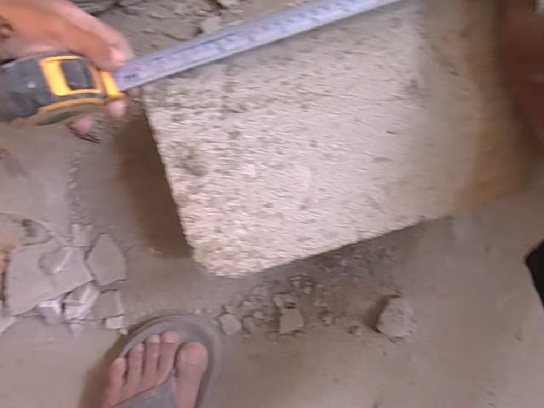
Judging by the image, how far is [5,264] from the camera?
18.03 inches

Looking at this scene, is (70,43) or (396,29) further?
(396,29)

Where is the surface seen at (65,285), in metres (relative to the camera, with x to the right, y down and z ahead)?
(-0.238, 0.095, 0.449)

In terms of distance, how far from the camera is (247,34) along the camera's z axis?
0.334 metres

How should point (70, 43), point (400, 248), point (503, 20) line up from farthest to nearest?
point (400, 248) → point (503, 20) → point (70, 43)

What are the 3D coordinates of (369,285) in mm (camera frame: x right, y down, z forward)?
(103, 89, 447)

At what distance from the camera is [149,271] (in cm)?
45.8

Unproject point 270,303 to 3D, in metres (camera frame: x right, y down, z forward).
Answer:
(-0.003, 0.111, 0.448)

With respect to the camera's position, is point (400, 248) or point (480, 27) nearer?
point (480, 27)

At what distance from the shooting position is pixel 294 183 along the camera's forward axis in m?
0.342

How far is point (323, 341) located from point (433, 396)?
12.9 cm

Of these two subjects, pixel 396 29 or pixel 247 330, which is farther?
pixel 247 330

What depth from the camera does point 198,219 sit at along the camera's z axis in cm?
34.3

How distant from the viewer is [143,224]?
0.461 m

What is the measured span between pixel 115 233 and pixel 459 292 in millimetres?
383

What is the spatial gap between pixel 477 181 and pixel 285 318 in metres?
0.230

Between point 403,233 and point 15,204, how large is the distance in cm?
45.0

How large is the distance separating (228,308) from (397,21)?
1.058 ft

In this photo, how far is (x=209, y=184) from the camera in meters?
0.341

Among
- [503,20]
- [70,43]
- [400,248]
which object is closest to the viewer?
[70,43]

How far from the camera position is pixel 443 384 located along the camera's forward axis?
44.9 centimetres

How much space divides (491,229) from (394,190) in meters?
0.165

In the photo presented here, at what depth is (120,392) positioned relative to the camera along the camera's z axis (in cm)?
42.8
